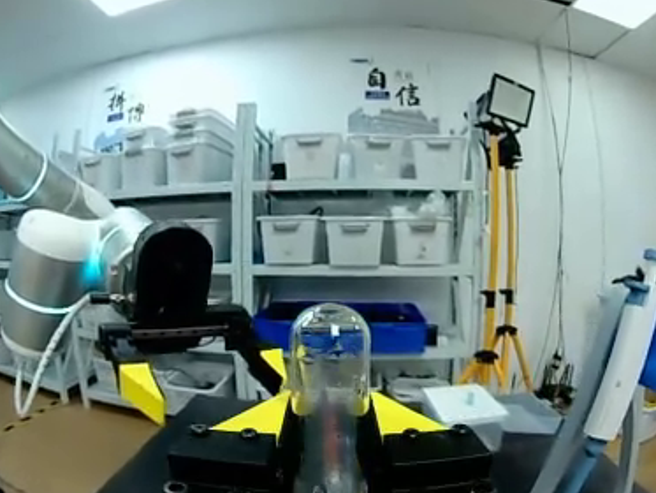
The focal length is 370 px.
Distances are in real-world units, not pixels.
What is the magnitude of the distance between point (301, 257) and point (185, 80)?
5.653ft

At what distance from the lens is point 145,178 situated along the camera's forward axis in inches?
74.26

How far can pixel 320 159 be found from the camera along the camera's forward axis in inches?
70.80

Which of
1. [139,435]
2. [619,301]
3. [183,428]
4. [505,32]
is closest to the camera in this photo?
[619,301]

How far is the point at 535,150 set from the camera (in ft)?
7.28

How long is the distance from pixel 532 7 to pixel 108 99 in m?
3.22

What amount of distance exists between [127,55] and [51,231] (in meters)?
3.01

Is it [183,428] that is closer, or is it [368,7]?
[183,428]

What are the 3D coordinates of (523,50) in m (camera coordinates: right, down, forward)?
(1.460, -1.500, 2.236)

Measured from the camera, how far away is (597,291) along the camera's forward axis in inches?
86.11

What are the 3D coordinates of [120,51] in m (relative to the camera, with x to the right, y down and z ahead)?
(-1.707, -1.618, 2.403)

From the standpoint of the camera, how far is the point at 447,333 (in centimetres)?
198.1

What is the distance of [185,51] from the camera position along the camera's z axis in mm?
2432

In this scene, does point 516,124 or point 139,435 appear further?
point 139,435

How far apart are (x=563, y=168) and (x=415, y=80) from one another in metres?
1.22

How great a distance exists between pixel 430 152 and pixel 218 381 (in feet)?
5.48

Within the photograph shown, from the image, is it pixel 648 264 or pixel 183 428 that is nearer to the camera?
pixel 648 264

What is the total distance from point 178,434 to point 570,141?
9.358 ft

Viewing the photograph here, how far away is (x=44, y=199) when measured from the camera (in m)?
0.52

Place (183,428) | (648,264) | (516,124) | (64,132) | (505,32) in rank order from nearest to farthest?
(648,264) < (183,428) < (516,124) < (505,32) < (64,132)

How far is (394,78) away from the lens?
230.9 cm

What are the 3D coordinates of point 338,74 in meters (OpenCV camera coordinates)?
(0.068, -1.169, 2.338)

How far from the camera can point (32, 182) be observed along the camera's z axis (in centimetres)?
48.5
